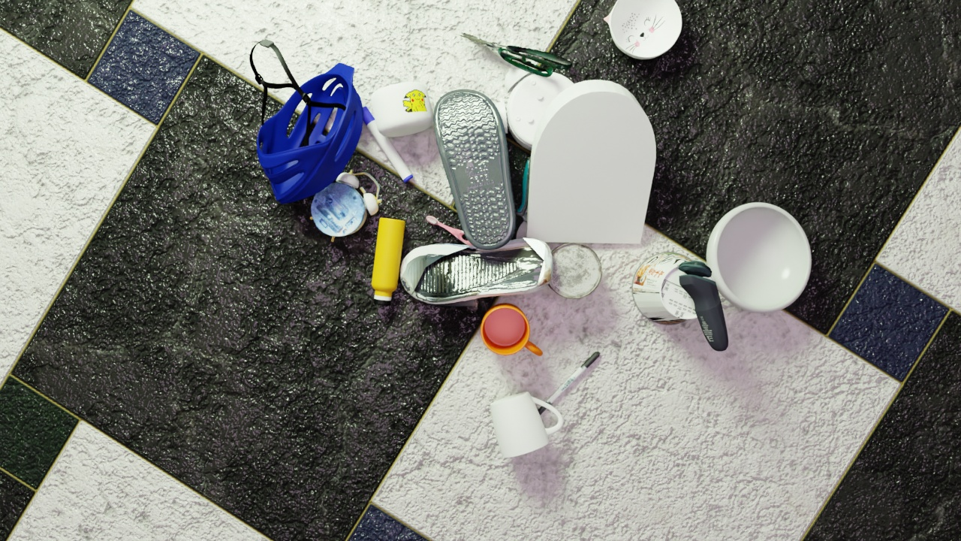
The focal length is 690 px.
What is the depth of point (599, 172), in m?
1.075
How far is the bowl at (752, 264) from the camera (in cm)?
111.6
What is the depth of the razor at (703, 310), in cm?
101.8
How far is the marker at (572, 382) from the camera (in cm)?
116.3
